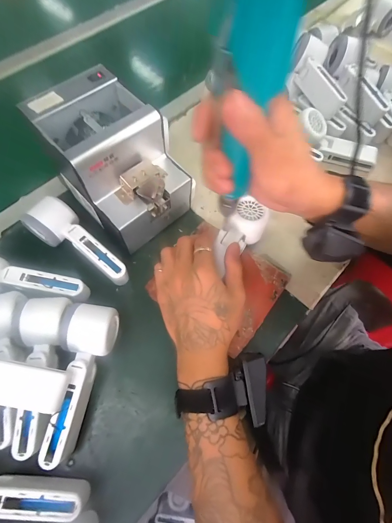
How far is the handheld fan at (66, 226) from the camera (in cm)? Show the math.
Edges: (33, 206), (127, 282)
Actual span ≈ 16.4 cm
Span in the image = √((127 − 33)² + (282 − 206)²) = 121 px
Focal length ≈ 270 px
Depth = focal length × actual span / span in the image = 270 × 16.4 / 121 = 36.6 cm
